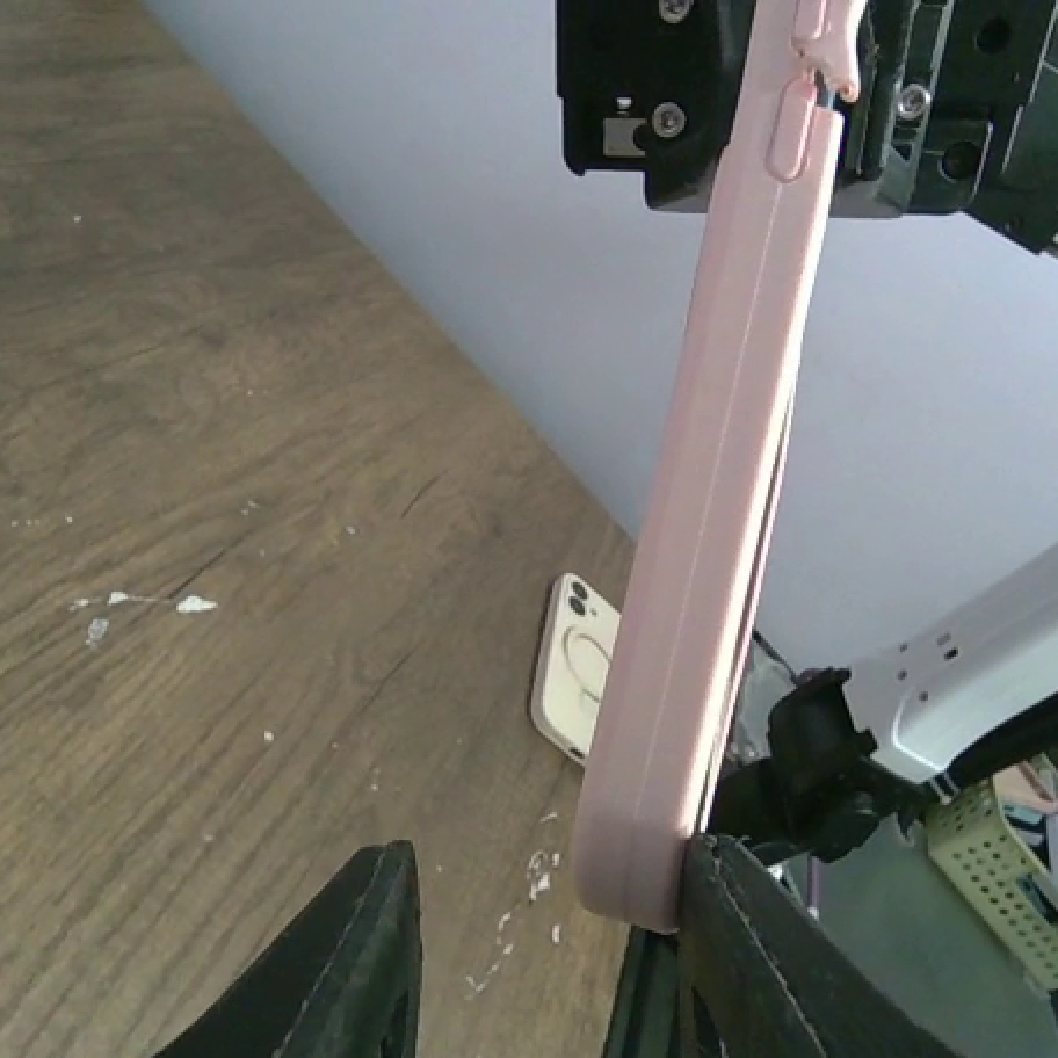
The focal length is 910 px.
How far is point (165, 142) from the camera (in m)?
0.62
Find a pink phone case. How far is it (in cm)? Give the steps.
Position in the image: (706, 532)
Edges: (664, 445), (780, 470)
Apparent size = sqrt((780 - 664)^2 + (470 - 445)^2) = 119 px
Real size ≈ 1.2 cm
Depth = focal length * real size / apparent size = 910 * 1.2 / 119 = 9.2 cm
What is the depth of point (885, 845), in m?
0.82
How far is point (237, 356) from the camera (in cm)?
54.2
